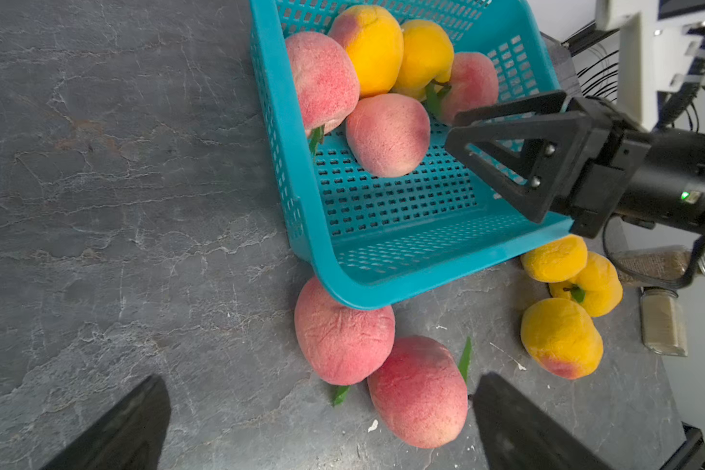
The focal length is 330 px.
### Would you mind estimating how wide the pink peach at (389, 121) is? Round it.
7 centimeters.

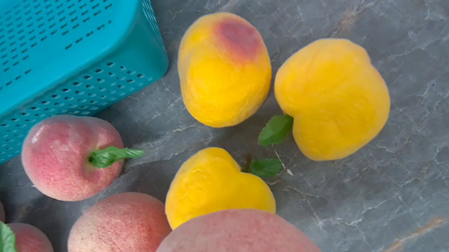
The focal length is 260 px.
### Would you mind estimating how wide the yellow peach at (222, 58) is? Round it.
7 centimeters.

